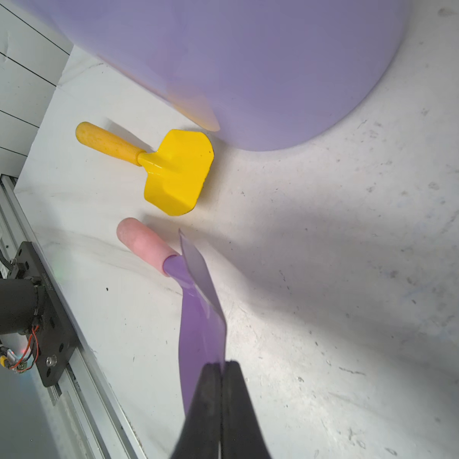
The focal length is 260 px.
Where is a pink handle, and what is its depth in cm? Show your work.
Position in the image: (140, 240)
Opposite edges: (138, 256), (155, 233)
Size in pixels = sqrt((155 - 138)^2 + (256 - 233)^2) = 29 px
True size ≈ 2.4 cm
Distance from the camera = focal length * true size / size in pixels = 260 * 2.4 / 29 = 21.5 cm
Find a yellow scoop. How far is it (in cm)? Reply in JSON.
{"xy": [178, 165], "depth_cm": 24.1}
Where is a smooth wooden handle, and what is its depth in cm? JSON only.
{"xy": [91, 136], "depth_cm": 28.7}
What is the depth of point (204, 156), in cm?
21.6
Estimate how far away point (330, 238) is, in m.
0.17
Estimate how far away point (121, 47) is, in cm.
10.3
